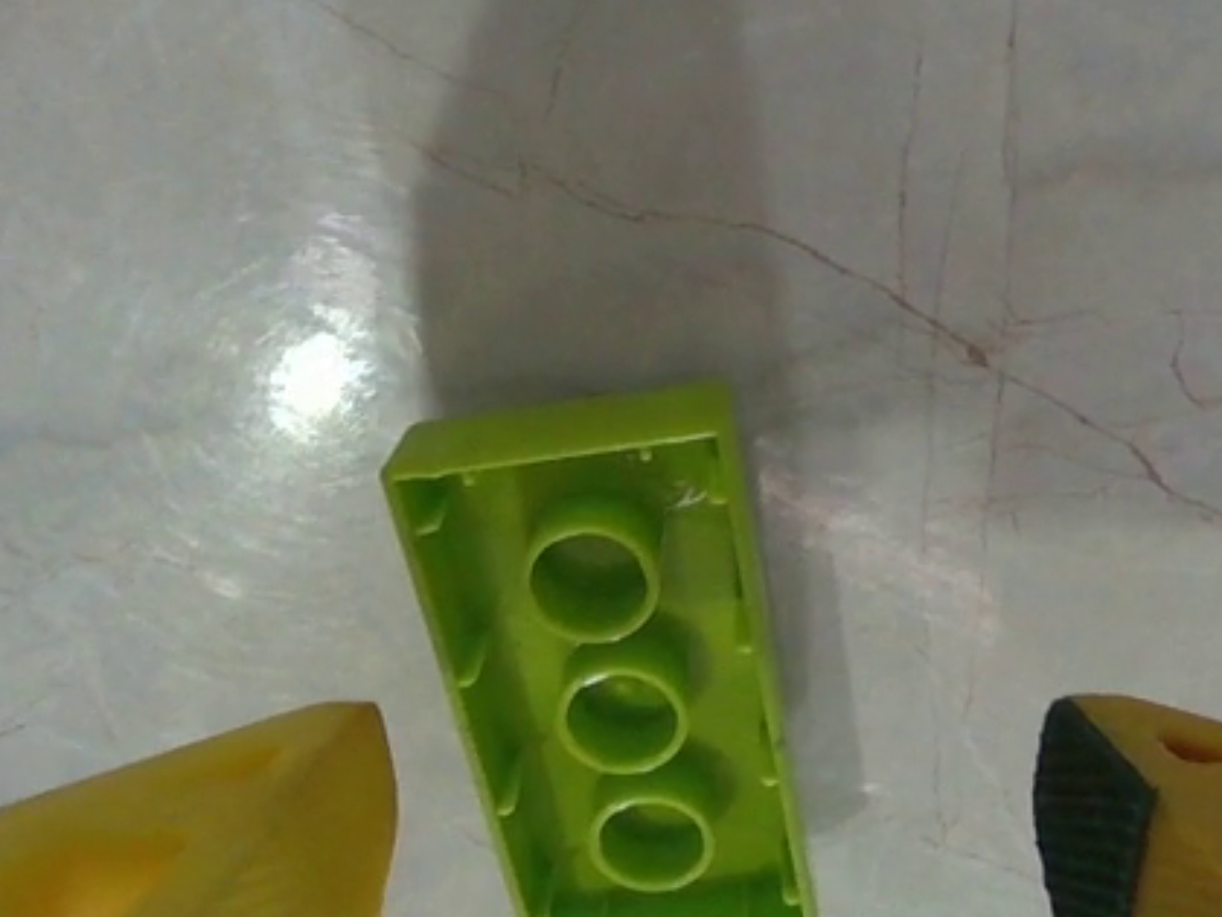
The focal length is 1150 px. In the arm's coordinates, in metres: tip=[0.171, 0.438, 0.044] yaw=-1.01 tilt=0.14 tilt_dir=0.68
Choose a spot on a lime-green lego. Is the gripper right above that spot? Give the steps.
Lime-green lego: at (580, 545)
Spot straight below the gripper: (719, 621)
Error right in the image ≈ -0.013 m
Error up in the image ≈ 0.008 m
Image right, in the arm's axes = (cos(yaw), sin(yaw)) = (cos(-1.01), sin(-1.01)) = (0.532, -0.847)
Image up, in the arm's axes = (-sin(yaw), cos(yaw)) = (0.847, 0.532)
Move = error right × image right + error up × image up = -0.013 × (0.532, -0.847) + 0.008 × (0.847, 0.532) = (0.000, 0.015) m
New position = tip + move = (0.171, 0.438) + (0.000, 0.015) = (0.171, 0.453) m
Length of the move = √(0.000² + 0.015²) = 0.015 m
Lined up (within 0.02 m)? 0.015 < 0.02, so yes
